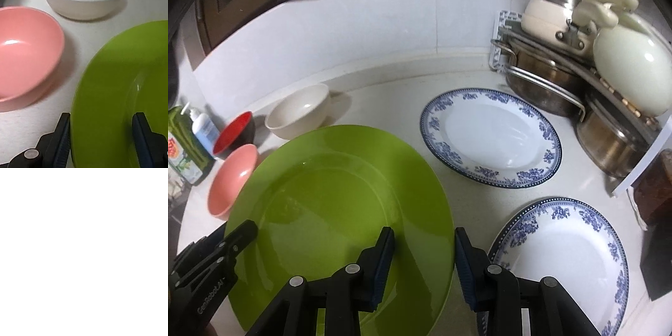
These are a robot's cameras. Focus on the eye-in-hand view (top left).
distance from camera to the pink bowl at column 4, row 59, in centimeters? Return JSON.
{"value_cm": 21.3}
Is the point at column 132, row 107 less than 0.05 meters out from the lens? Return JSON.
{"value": false}
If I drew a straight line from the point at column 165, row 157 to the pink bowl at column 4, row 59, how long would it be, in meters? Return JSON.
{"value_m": 0.198}
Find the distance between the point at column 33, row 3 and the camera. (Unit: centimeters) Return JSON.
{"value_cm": 31.0}
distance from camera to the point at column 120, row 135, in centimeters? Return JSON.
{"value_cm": 11.6}
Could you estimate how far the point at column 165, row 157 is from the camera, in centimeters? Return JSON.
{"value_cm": 7.3}
